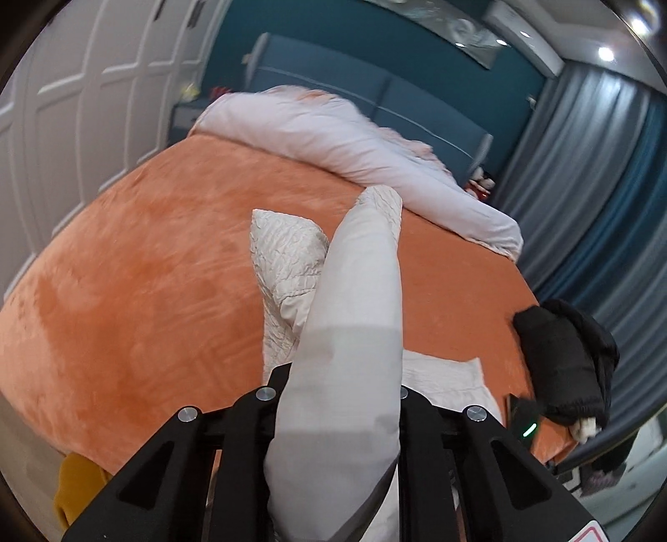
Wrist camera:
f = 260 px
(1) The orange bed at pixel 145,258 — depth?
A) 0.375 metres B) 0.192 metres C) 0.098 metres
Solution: A
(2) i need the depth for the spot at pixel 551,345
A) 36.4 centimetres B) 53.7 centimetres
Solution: B
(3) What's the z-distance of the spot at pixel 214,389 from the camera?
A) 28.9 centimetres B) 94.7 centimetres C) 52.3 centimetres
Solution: A
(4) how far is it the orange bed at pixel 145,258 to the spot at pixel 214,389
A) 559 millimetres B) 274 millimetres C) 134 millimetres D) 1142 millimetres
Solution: B
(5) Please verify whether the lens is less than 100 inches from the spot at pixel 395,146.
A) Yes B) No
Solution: A
